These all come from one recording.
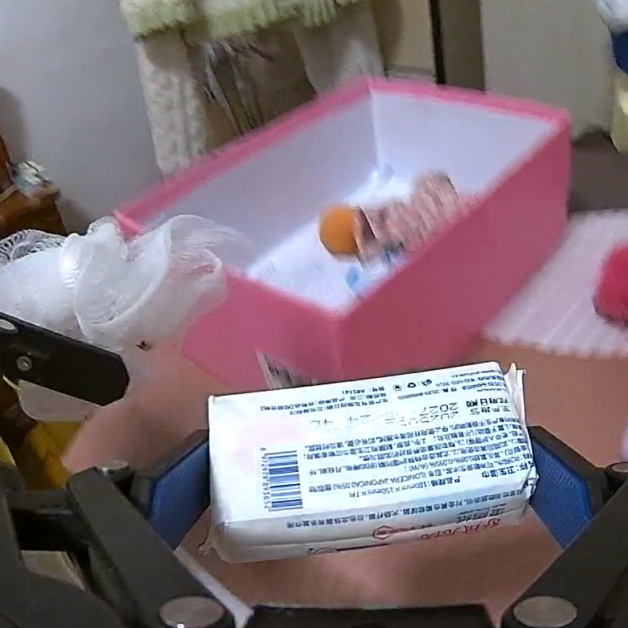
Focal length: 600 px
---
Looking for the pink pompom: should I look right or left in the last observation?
right
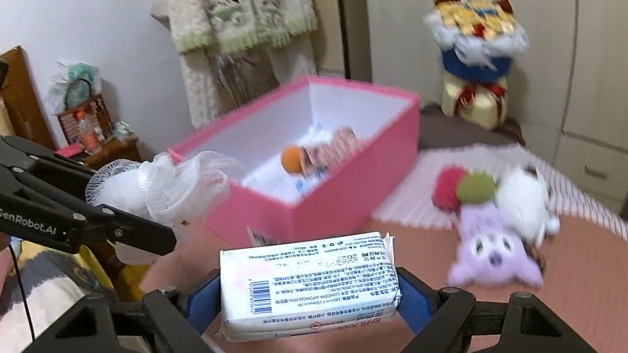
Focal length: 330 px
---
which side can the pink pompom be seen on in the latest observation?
right
